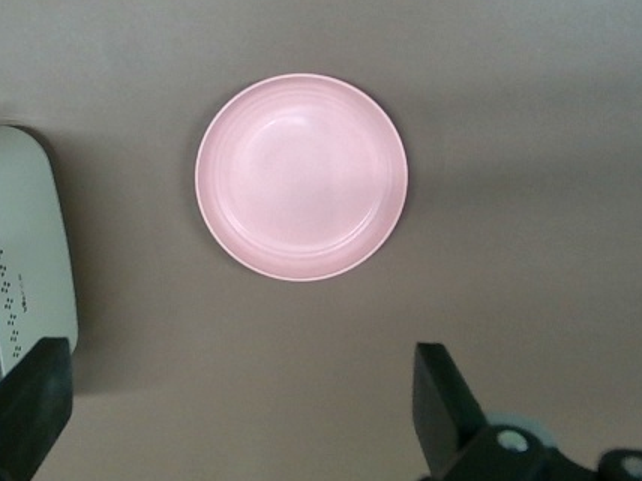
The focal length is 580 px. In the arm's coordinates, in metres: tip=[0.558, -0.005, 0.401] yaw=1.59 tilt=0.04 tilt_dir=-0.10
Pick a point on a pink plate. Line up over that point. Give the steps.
Pink plate: at (300, 162)
Where the gripper would land: (272, 165)
Gap right in the picture ≈ 0.027 m
Gap up in the picture ≈ 0.002 m
Picture right, in the arm's axes = (cos(yaw), sin(yaw)) = (cos(1.59), sin(1.59)) = (-0.019, 1.000)
Picture up, in the arm's axes = (-sin(yaw), cos(yaw)) = (-1.000, -0.019)
Move = gap right × picture right + gap up × picture up = 0.027 × (-0.019, 1.000) + 0.002 × (-1.000, -0.019) = (-0.003, 0.027) m
Target = tip + move = (0.558, -0.005) + (-0.003, 0.027) = (0.555, 0.022) m
Length of the move = √((-0.003)² + 0.027²) = 0.027 m
Lined up before the move (within 0.02 m)? 0.027 ≥ 0.02, so no
